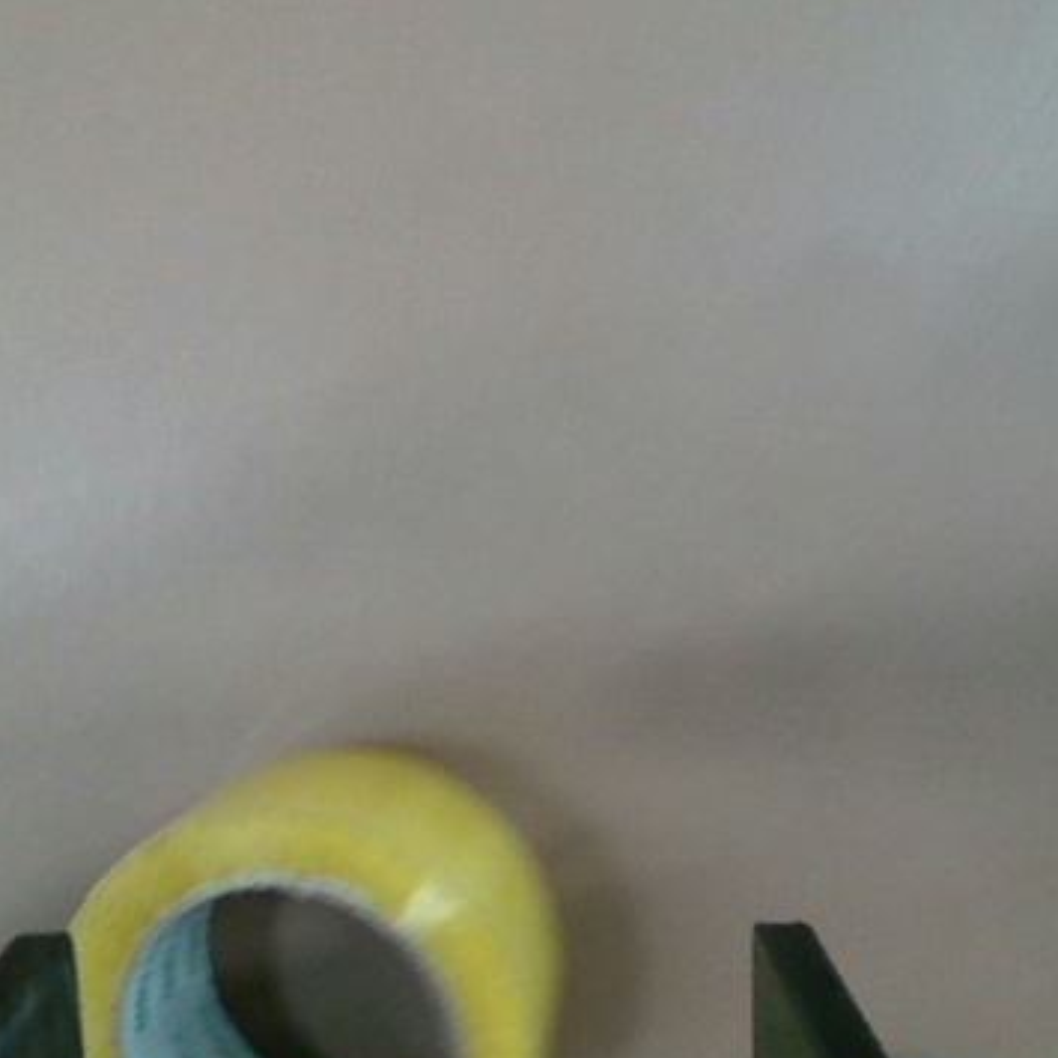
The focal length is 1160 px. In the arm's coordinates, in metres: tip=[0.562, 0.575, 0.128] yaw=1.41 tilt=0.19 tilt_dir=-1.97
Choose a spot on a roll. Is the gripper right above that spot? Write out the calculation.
Roll: pixel (320, 999)
Going straight down, the gripper lands at: (541, 733)
Error right in the picture ≈ -0.058 m
Error up in the picture ≈ -0.070 m
Picture right, in the arm's axes = (cos(yaw), sin(yaw)) = (cos(1.41), sin(1.41)) = (0.160, 0.987)
Picture up, in the arm's axes = (-sin(yaw), cos(yaw)) = (-0.987, 0.160)
Move = error right · picture right + error up · picture up = -0.058 · (0.160, 0.987) + (-0.070) · (-0.987, 0.160) = (0.060, -0.068) m
Target = tip + move = (0.562, 0.575) + (0.060, -0.068) = (0.622, 0.507) m
Distance to move = √(0.060² + (-0.068)²) = 0.091 m
Lined up (within 0.02 m)? 0.091 ≥ 0.02, so no
